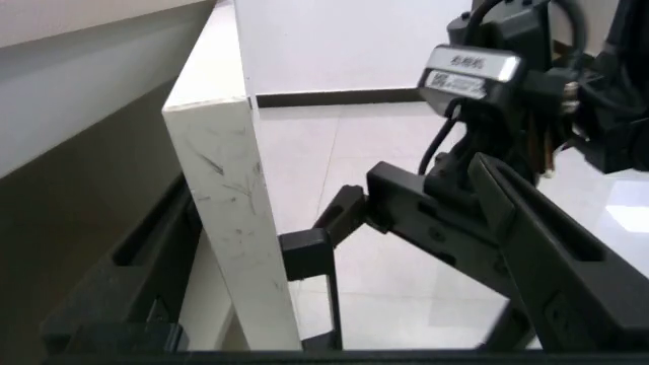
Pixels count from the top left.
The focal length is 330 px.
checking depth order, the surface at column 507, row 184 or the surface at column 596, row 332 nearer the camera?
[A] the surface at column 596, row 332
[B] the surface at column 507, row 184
[A] the surface at column 596, row 332
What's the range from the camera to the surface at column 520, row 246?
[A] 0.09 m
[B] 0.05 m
[A] 0.09 m
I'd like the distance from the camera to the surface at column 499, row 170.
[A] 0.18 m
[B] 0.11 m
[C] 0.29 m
[B] 0.11 m
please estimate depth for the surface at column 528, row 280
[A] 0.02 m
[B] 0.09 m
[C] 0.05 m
[B] 0.09 m
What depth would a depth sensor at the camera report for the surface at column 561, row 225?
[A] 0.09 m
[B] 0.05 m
[A] 0.09 m
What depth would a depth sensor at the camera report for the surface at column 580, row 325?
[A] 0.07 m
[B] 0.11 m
[A] 0.07 m
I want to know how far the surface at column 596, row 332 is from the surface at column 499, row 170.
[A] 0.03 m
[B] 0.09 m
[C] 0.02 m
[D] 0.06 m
[D] 0.06 m
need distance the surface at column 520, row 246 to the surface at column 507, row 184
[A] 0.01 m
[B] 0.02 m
[B] 0.02 m
